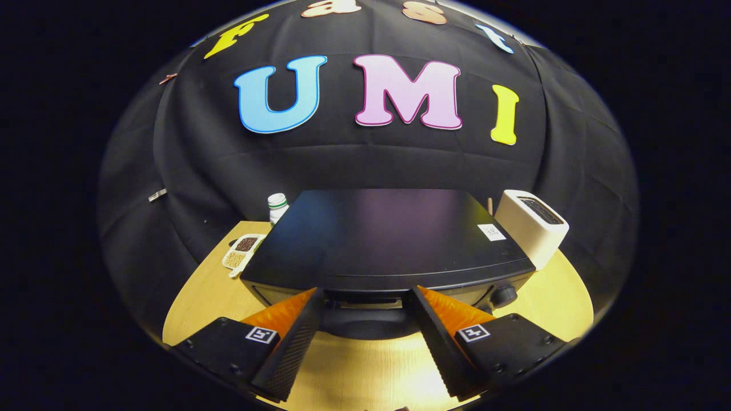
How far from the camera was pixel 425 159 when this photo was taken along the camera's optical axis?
1.993 feet

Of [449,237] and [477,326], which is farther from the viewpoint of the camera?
[449,237]

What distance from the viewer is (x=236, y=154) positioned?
0.530m

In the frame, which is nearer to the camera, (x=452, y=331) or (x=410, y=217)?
(x=452, y=331)

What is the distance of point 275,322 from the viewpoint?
80 millimetres

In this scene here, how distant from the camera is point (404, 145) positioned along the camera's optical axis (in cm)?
58.1

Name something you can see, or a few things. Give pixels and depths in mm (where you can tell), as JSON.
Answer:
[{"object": "black toaster oven", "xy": [388, 234], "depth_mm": 207}, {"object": "green-ringed cap", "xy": [278, 205], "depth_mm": 438}, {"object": "wooden table", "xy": [200, 302]}, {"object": "white slot toaster", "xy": [531, 225], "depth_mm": 311}, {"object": "round knob", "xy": [503, 295], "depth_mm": 144}, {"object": "dark rounded handle", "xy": [365, 328]}]

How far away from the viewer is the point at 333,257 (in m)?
0.174

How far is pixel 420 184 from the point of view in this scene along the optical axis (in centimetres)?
65.6

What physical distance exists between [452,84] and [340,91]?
0.385 m

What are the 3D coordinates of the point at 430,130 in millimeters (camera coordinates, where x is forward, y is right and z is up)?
(552, 202, 320)

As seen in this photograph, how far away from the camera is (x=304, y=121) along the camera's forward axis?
0.512 m

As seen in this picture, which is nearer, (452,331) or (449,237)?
(452,331)

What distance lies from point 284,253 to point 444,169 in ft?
2.039

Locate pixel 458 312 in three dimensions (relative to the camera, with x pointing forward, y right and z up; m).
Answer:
(0.091, 0.055, -0.071)

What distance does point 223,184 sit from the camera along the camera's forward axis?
1.858 ft

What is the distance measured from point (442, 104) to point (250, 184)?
0.766m

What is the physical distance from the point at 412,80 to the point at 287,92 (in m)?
0.409
